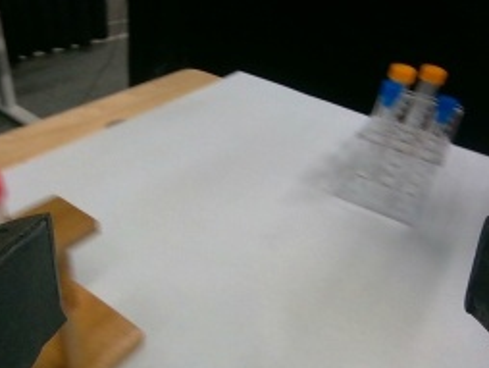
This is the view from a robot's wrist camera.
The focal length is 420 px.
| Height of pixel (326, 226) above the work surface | 0 millimeters |
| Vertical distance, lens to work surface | 234 millimeters |
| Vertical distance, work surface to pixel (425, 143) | 72 millimeters |
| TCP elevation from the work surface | 160 millimeters |
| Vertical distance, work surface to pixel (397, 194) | 22 millimeters |
